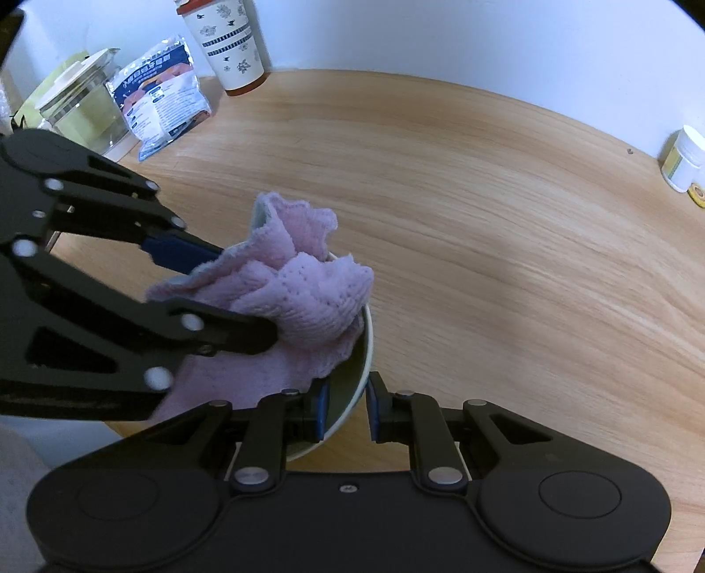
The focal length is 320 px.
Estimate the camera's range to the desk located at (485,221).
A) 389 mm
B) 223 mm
B)
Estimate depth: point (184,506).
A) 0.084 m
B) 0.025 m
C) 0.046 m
C)
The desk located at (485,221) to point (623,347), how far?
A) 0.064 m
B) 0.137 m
B)
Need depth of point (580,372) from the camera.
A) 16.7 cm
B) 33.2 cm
A)
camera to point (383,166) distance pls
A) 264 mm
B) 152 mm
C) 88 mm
A)
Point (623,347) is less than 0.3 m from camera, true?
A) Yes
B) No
A)
